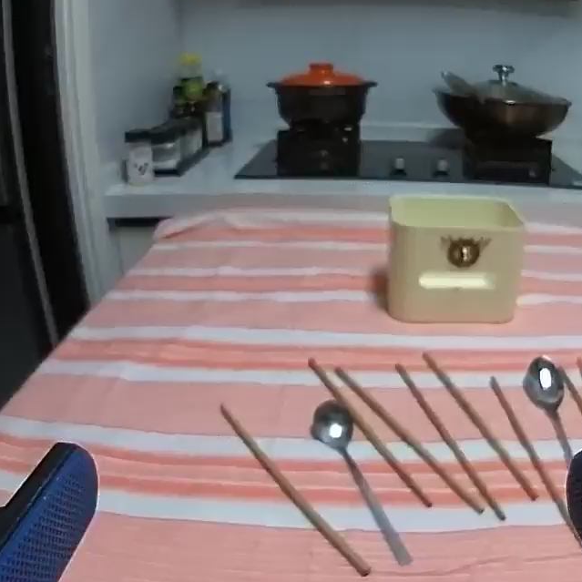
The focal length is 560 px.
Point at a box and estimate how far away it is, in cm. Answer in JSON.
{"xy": [457, 251], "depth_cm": 63.9}
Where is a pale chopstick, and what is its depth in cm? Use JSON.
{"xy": [315, 519], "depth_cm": 39.7}
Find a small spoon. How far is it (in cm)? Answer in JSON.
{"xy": [331, 428], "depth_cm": 47.9}
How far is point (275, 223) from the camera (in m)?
0.97
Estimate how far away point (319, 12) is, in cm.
139.9
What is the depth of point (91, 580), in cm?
33.2
